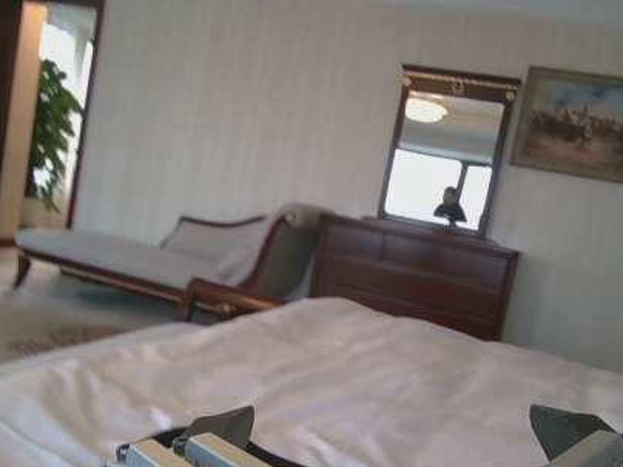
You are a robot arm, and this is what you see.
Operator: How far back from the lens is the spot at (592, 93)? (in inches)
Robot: It's about 134.0 in away.
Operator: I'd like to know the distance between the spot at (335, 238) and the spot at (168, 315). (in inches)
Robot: Roughly 46.8 in.
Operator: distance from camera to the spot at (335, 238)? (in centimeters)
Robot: That's 346.3 cm.
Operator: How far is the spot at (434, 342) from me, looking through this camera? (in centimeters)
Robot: About 155.2 cm from the camera.
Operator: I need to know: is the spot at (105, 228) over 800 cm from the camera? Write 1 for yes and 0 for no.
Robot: 0
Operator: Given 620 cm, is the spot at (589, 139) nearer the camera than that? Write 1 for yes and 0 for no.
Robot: 1
